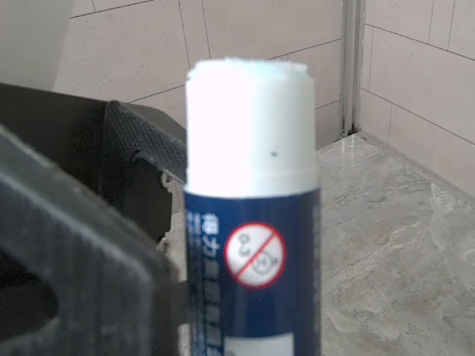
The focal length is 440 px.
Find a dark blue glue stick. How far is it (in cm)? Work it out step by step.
Position in the image: (253, 171)
Edge pixels: (189, 282), (318, 281)
Apparent size = sqrt((318 - 189)^2 + (282 - 281)^2) = 129 px
Real size: about 2.1 cm
Distance from the camera = focal length * real size / apparent size = 440 * 2.1 / 129 = 7.2 cm
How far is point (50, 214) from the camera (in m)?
0.057
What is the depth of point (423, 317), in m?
0.524
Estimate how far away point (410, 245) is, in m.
0.619
